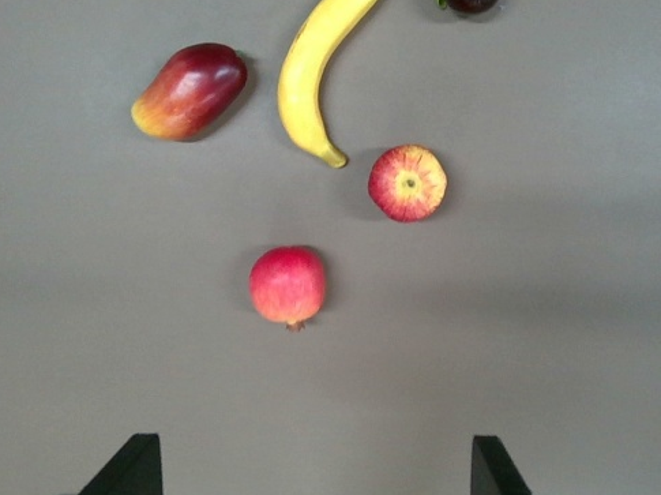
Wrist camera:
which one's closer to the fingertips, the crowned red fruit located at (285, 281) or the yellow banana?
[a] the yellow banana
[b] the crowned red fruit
[b] the crowned red fruit
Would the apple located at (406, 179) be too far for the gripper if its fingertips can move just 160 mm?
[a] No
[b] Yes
[b] Yes
